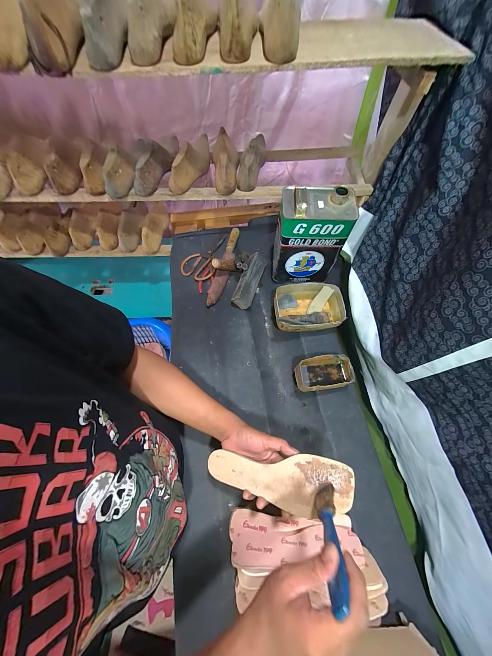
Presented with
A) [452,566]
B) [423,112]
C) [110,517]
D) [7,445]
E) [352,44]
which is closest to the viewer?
[7,445]

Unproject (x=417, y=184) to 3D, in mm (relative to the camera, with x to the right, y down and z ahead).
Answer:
(449, -375, 593)

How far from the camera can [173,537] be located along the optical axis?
34.1 cm

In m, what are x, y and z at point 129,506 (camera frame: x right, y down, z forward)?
(-0.134, 0.206, 0.261)

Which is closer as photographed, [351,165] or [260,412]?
[260,412]

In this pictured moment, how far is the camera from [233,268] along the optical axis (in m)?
0.669

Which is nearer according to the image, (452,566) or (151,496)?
(151,496)

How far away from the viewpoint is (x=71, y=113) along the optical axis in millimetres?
781

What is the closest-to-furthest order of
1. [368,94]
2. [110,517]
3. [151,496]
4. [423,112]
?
[110,517], [151,496], [423,112], [368,94]

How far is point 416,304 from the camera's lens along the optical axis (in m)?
0.547

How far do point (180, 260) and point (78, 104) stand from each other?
1.968 feet

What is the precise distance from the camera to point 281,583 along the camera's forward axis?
0.234 m

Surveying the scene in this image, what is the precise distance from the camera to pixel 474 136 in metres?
0.446

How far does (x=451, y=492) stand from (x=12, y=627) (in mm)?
826

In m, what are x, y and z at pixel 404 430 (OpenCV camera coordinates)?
(0.481, 0.313, 0.689)

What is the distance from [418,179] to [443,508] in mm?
864

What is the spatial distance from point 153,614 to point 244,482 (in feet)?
4.131

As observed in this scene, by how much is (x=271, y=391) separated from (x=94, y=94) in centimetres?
105.4

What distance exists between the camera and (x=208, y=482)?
19.44 inches

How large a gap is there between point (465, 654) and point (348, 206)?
3.509 ft

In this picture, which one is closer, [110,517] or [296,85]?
[110,517]

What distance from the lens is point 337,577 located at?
221mm

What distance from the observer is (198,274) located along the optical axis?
0.700m
